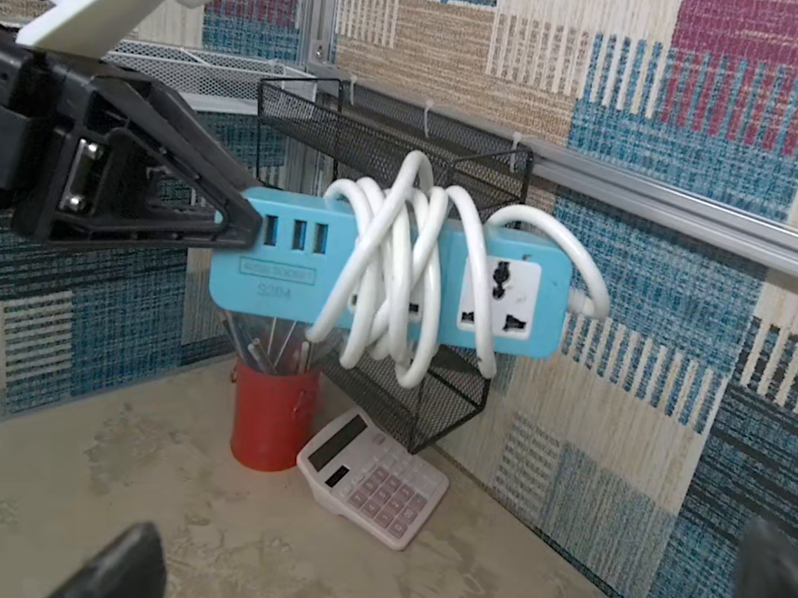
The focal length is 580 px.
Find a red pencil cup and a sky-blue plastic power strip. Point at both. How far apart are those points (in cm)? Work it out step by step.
Red pencil cup: at (276, 403), depth ≈ 62.5 cm
Sky-blue plastic power strip: at (276, 278), depth ≈ 26.0 cm
Gap in the image plane ≈ 18.8 cm
Depth gap = 62.5 - 26.0 = 36.5 cm
Distance = sqrt(gap in the image plane^2 + depth gap^2) = sqrt(18.8^2 + 36.5^2) = 41.1 cm
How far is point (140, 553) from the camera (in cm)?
8.9
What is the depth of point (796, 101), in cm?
45.8
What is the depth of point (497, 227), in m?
0.30
